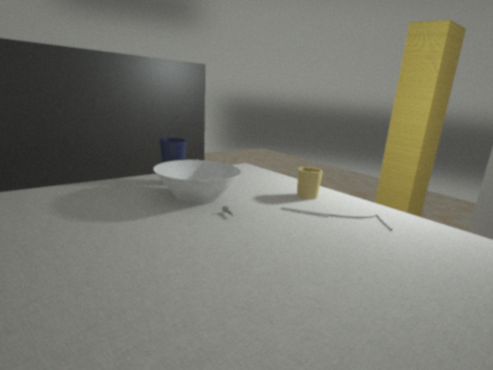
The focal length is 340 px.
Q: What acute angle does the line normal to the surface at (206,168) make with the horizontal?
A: 36°
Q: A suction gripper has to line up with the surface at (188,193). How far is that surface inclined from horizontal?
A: 52°
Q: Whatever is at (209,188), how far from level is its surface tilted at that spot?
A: 54°
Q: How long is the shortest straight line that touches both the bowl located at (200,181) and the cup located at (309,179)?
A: 5.8 inches
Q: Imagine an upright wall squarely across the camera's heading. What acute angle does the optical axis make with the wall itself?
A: 74°
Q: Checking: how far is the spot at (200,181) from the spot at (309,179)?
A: 10.9 inches
